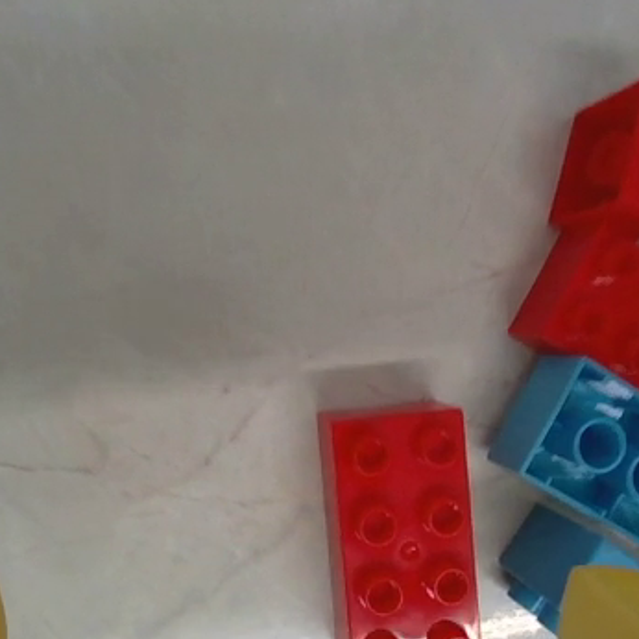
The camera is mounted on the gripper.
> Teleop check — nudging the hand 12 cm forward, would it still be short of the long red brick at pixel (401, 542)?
Nope
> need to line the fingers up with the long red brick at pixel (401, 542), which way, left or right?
Should be right.
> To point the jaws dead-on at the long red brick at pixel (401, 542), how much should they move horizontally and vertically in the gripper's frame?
Shift 2.8 cm to the right and 4.5 cm down.
